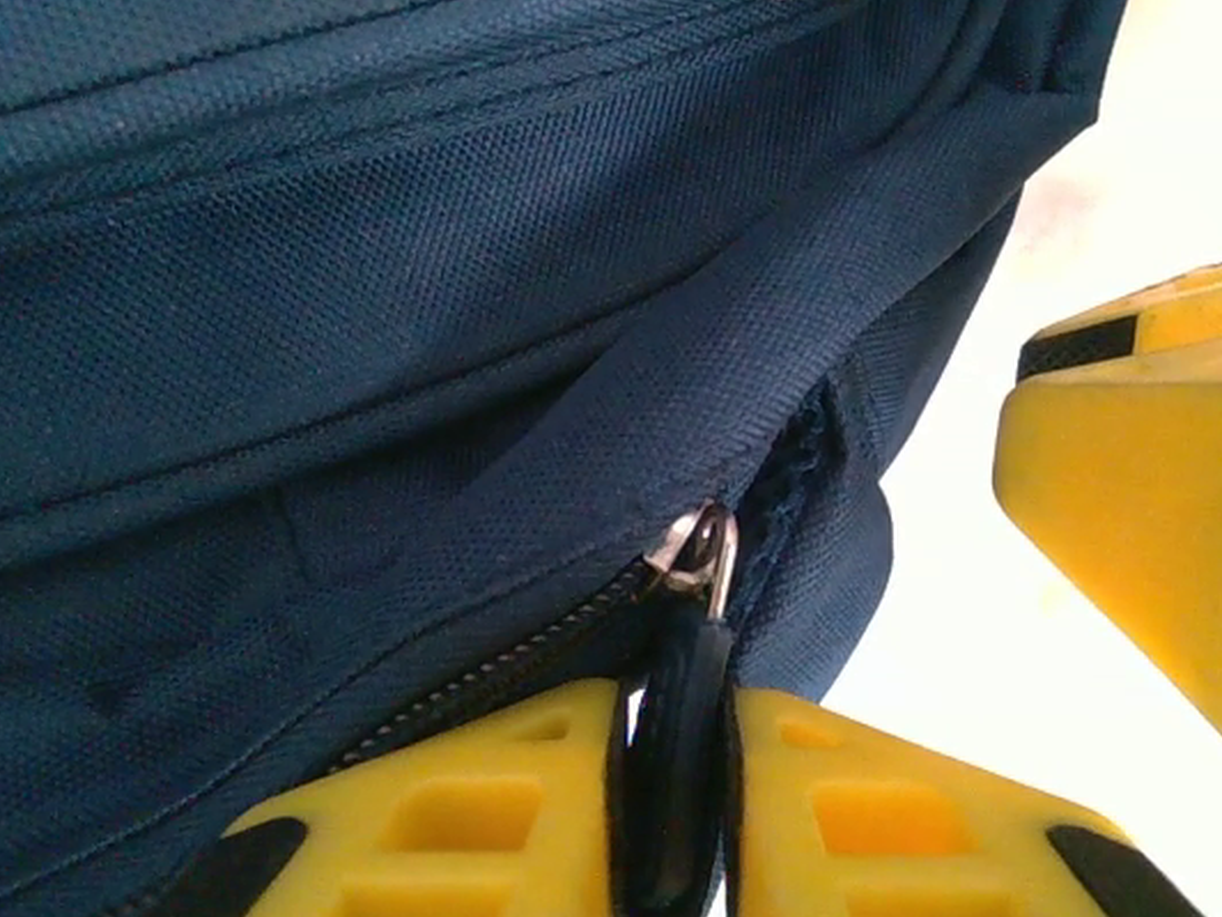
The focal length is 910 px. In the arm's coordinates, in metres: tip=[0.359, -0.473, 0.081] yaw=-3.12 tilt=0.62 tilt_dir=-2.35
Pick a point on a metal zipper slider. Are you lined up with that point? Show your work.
Metal zipper slider: pixel (697, 550)
Where the gripper would land if lowered straight down: (677, 730)
Offset right in the picture ≈ 0.000 m
Offset up in the picture ≈ 0.020 m
Picture right, in the arm's axes = (cos(yaw), sin(yaw)) = (cos(-3.12), sin(-3.12)) = (-1.000, -0.022)
Picture up, in the arm's axes = (-sin(yaw), cos(yaw)) = (0.022, -1.000)
Move = offset right × picture right + offset up × picture up = 0.000 × (-1.000, -0.022) + 0.020 × (0.022, -1.000) = (0.000, -0.020) m
Goal = tip + move = (0.359, -0.473) + (0.000, -0.020) = (0.359, -0.493) m
Length of the move = √(0.000² + (-0.020)²) = 0.02000 m
Lined up (within 0.02 m)? 0.02000 ≥ 0.02, so no
